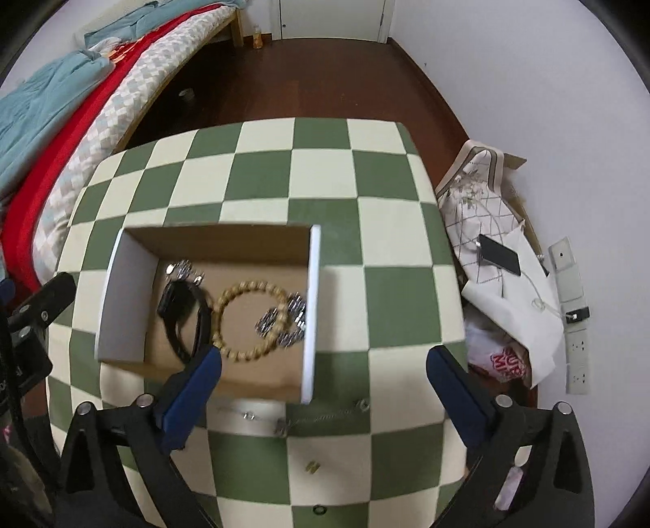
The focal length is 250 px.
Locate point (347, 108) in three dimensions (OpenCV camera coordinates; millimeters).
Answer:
(113, -787, 983)

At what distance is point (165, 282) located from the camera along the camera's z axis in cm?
22.9

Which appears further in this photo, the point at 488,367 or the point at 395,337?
the point at 488,367

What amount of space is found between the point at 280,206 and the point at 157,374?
20.6 cm

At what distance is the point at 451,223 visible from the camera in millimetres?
594

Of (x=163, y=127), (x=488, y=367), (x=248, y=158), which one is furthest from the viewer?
(x=163, y=127)

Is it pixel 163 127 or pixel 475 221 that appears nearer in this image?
pixel 475 221

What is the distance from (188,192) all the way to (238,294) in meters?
0.154

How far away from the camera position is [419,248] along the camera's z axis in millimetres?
255

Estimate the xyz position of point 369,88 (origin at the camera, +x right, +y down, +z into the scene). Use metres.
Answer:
(0.252, -1.017, 1.062)

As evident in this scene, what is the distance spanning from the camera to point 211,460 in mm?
176

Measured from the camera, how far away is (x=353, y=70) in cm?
113.1

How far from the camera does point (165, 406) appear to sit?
6.1 cm

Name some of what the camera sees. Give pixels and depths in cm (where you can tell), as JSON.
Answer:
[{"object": "thin chain", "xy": [283, 424]}, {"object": "phone", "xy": [499, 260], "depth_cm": 52.3}, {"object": "open cardboard box", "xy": [311, 308], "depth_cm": 15.7}, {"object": "dark ring", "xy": [319, 508]}, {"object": "wooden bead bracelet", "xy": [243, 320]}, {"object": "black watch", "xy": [183, 312], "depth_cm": 22.0}]

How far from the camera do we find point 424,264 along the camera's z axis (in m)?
0.249

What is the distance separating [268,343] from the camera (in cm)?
20.7

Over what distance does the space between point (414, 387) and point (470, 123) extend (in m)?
1.145

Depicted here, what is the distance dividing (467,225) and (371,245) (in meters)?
0.447
